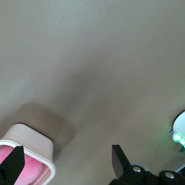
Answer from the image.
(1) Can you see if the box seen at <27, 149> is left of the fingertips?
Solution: Yes
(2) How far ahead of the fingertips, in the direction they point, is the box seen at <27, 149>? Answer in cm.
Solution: 29.9 cm
